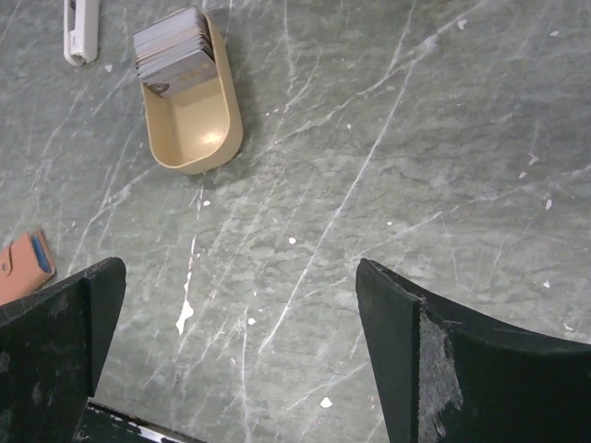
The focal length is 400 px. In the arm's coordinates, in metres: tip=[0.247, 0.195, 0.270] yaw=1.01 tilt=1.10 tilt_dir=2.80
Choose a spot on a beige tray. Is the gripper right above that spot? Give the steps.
Beige tray: pixel (194, 120)
Going straight down, the gripper lands at: (356, 285)
Offset right in the picture ≈ -0.181 m
Offset up in the picture ≈ 0.198 m
Picture right, in the arm's axes = (cos(yaw), sin(yaw)) = (cos(1.01), sin(1.01)) = (0.532, 0.847)
Picture up, in the arm's axes = (-sin(yaw), cos(yaw)) = (-0.847, 0.532)
Move = offset right × picture right + offset up × picture up = -0.181 × (0.532, 0.847) + 0.198 × (-0.847, 0.532) = (-0.264, -0.048) m
New position = tip + move = (0.247, 0.195) + (-0.264, -0.048) = (-0.017, 0.147) m
Length of the move = √((-0.264)² + (-0.048)²) = 0.268 m
Lined up (within 0.02 m)? 0.268 ≥ 0.02, so no
